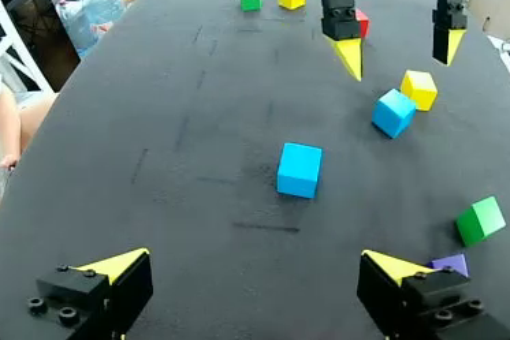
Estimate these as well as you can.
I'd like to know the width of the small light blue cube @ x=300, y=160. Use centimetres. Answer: 3.0
